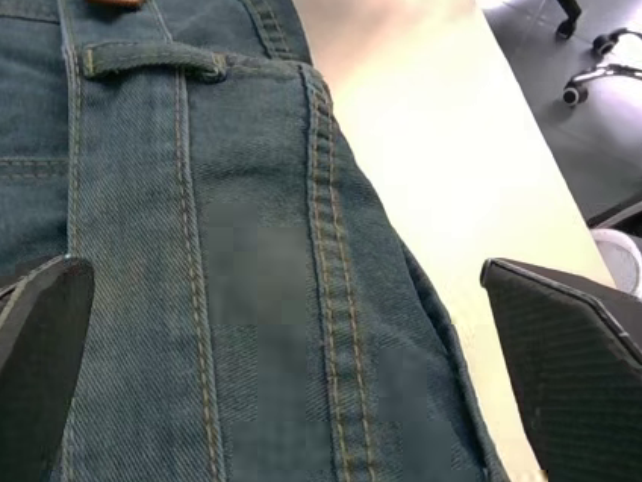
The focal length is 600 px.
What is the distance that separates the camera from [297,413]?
150mm

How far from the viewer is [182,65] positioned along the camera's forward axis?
20.2cm

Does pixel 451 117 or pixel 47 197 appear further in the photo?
pixel 451 117

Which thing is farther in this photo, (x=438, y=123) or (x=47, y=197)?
(x=438, y=123)

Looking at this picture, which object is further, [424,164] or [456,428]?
[424,164]

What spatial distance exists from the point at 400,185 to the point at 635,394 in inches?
6.75

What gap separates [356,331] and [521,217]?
11.0 cm

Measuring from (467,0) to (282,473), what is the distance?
287 millimetres

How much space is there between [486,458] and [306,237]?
0.077 metres

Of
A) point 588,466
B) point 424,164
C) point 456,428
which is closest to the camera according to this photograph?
point 588,466

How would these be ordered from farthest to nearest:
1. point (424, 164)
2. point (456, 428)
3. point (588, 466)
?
point (424, 164) → point (456, 428) → point (588, 466)

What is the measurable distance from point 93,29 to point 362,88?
118 millimetres

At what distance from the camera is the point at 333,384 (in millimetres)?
157

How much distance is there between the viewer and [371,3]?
12.40 inches

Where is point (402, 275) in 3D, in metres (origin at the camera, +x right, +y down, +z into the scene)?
(0.025, 0.011, 0.188)

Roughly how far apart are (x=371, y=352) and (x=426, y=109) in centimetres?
14.5

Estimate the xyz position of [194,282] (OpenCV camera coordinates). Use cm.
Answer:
(-3.5, 1.1, 16.2)

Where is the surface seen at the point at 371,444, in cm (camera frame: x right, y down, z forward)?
(1.2, 5.1, 14.9)

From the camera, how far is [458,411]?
16.3 centimetres

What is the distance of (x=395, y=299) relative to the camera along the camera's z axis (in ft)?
0.593

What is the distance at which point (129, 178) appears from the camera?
174 millimetres

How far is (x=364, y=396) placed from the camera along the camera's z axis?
0.156 meters

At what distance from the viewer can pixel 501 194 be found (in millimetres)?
252
